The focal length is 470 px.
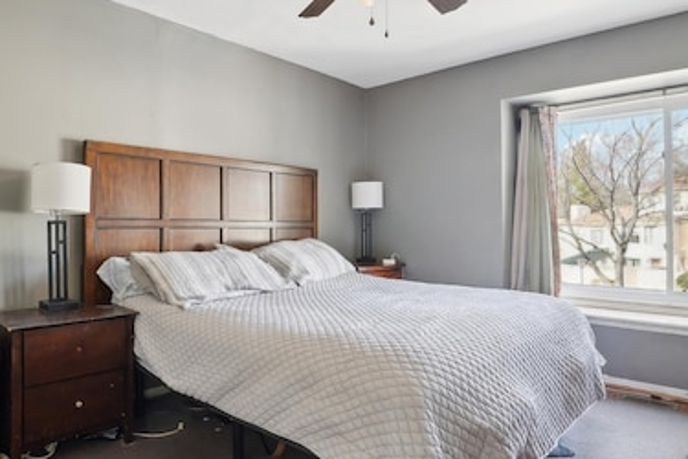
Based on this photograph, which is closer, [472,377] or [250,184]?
[472,377]

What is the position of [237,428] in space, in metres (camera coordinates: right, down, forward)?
(-0.54, 0.97, 2.24)

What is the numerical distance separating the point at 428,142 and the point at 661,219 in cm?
192

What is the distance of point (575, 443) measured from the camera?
2.87 meters

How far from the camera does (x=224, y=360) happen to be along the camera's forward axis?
6.76ft

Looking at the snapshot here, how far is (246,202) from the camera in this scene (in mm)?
3763

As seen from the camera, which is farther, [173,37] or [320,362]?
[173,37]

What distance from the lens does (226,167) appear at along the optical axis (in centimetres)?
357

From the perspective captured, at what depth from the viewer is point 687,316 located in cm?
406

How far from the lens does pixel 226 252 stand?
314 cm

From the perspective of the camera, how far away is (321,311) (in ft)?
8.03

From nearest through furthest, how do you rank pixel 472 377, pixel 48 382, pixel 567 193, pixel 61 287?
pixel 472 377, pixel 48 382, pixel 61 287, pixel 567 193

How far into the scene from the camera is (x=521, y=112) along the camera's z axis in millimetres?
4515

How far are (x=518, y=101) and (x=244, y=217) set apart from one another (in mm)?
2642

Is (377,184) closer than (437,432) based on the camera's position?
No

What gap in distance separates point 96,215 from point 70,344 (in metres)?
0.88

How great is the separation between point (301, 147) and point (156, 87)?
158 centimetres

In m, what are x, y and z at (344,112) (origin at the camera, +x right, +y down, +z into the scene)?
(-0.05, -1.22, 4.88)

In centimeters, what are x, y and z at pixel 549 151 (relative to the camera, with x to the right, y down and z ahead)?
(170, -68, 440)

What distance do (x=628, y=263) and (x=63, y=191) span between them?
4.36 metres

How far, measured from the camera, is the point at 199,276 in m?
2.72

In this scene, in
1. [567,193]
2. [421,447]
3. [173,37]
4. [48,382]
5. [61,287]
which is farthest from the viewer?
[567,193]

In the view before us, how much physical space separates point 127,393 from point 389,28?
3030 mm
